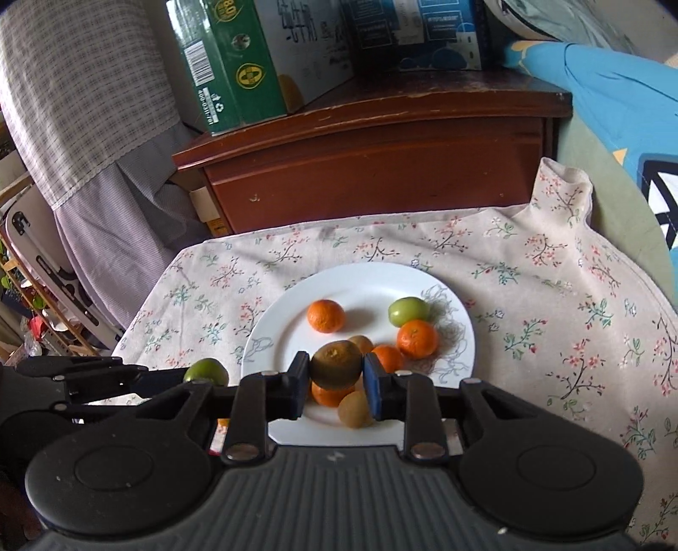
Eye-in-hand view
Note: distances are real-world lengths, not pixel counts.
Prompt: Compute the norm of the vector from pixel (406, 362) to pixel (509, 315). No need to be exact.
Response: Looks like 11 cm.

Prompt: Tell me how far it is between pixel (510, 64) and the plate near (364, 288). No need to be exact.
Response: ~43 cm

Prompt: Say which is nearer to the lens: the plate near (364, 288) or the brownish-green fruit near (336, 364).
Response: The brownish-green fruit is closest.

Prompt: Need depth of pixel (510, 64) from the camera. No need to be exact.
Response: About 35 cm.

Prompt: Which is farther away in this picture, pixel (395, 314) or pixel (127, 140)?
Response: Pixel (127, 140), by depth.

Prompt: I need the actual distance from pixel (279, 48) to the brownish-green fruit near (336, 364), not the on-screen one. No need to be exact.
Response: Roughly 33 cm in a straight line.

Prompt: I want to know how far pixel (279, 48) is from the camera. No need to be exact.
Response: Its depth is about 27 cm.

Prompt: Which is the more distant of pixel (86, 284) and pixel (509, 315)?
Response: That would be pixel (86, 284).

